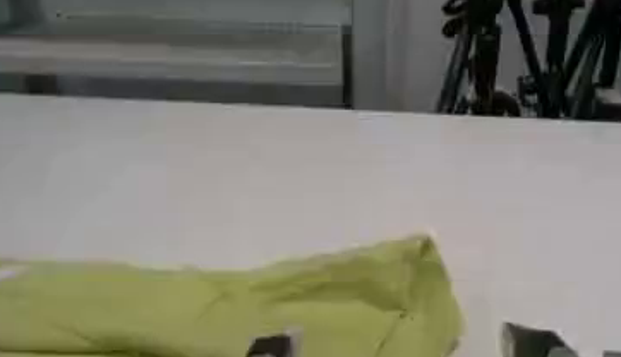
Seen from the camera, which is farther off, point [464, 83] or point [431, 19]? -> point [431, 19]
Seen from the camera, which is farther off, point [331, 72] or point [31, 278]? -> point [331, 72]
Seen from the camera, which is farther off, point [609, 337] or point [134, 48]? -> point [134, 48]
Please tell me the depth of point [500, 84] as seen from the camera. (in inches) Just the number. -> 56.7
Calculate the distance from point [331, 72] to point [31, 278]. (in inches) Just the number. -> 30.8
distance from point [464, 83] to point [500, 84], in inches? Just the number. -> 12.0
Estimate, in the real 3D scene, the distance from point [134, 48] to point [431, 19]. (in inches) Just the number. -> 28.8
